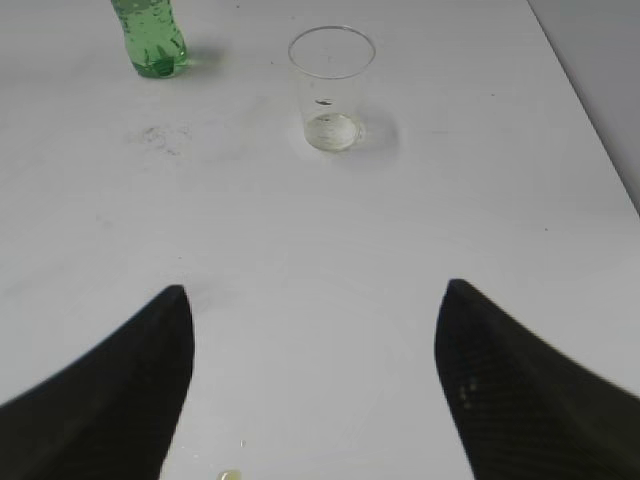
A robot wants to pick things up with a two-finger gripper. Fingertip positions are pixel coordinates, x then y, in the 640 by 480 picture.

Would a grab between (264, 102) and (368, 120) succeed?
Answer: No

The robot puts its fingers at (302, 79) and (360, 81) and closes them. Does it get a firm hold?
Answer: No

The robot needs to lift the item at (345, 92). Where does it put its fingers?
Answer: [[280, 80], [382, 80]]

